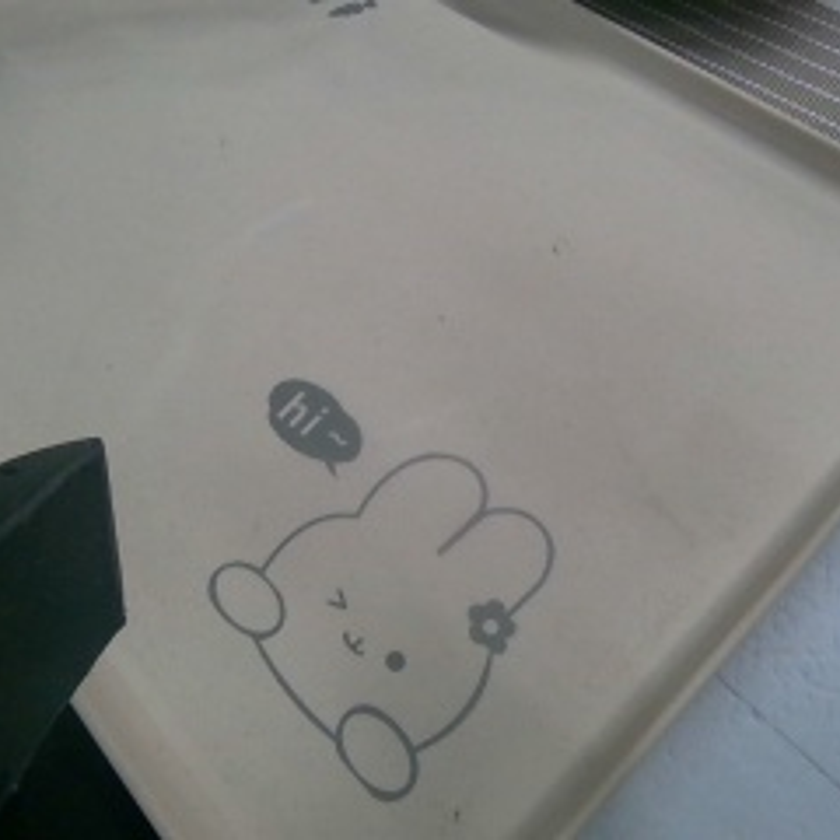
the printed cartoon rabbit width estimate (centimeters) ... 7.1
